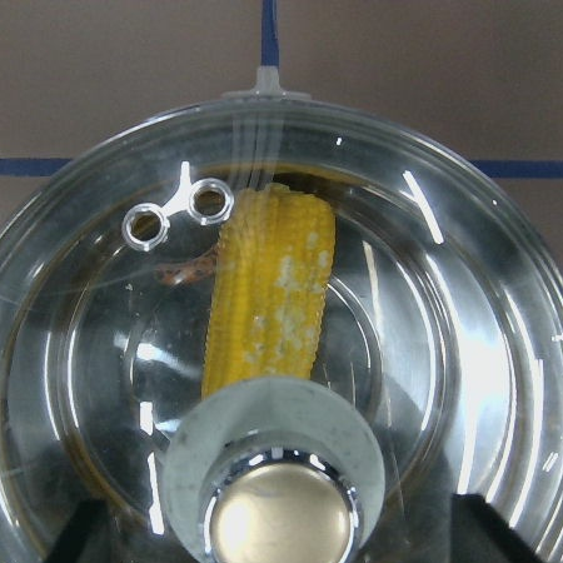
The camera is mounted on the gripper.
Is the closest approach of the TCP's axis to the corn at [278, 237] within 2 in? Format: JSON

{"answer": false}

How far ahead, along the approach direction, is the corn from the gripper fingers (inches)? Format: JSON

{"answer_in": 3.7}

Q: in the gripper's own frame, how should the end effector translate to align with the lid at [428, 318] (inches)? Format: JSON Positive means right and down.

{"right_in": 3.3, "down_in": -1.4}

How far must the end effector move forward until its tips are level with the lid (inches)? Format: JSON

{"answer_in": 5.1}

